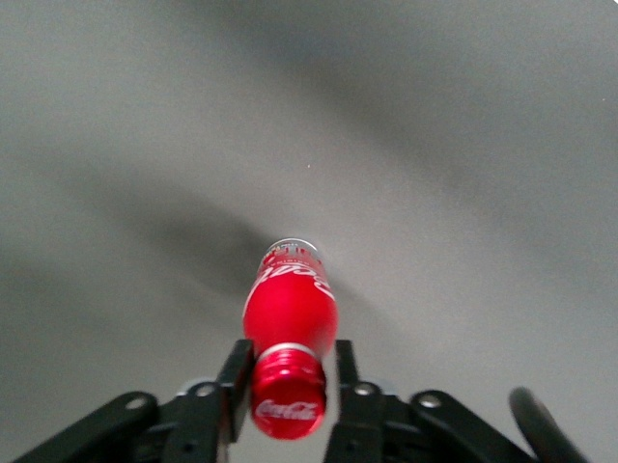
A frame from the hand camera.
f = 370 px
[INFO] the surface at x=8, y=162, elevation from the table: 0.0 cm
